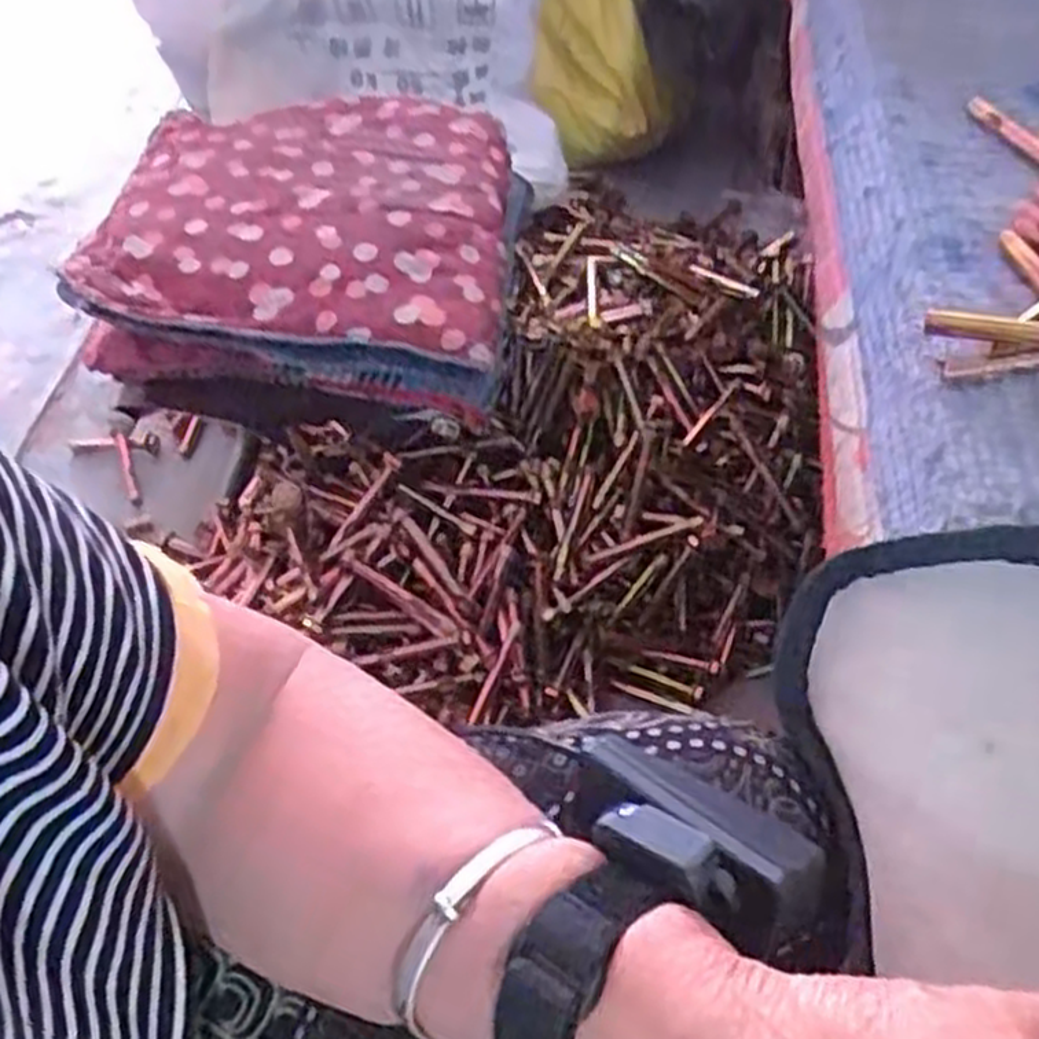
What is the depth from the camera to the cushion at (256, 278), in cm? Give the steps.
Edge pixels: (59, 269), (510, 269)
Real size across the view ~ 38.0 cm
Size in the image = 510 - 59 = 451 px
Focal length ~ 1030 px
Depth = focal length * real size / size in the image = 1030 * 38.0 / 451 = 86.8 cm
